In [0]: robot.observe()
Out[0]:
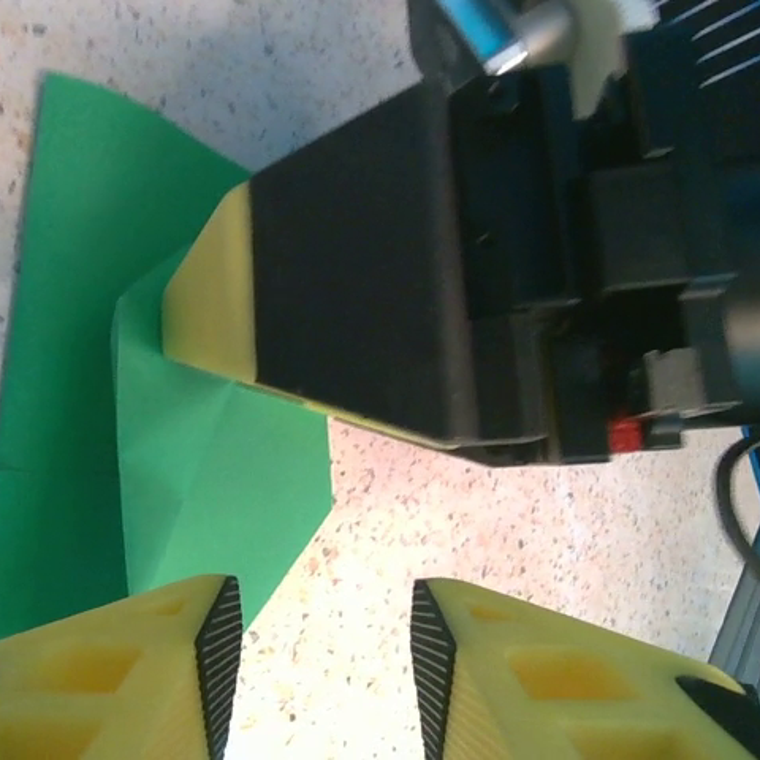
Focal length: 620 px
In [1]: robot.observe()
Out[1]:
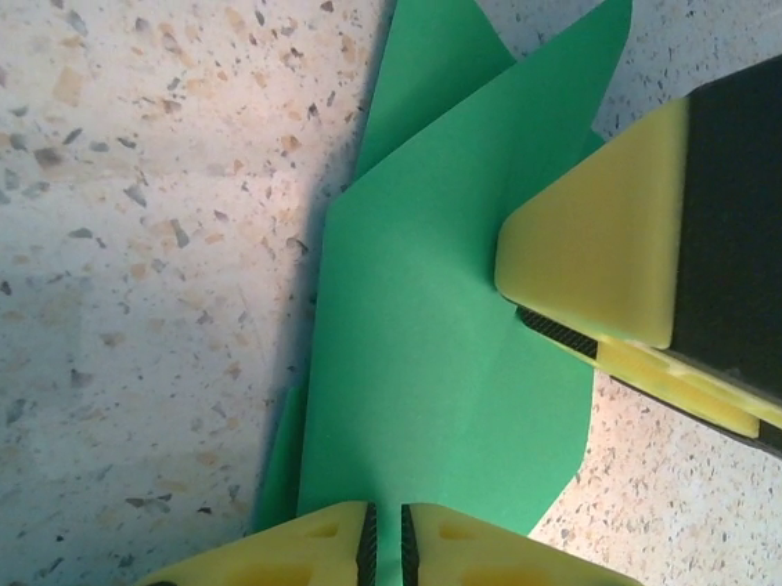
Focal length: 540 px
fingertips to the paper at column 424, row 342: 7 mm to the right; 20 mm up; 30 mm forward
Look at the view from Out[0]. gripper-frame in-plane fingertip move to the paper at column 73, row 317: 60 mm to the left; 20 mm up
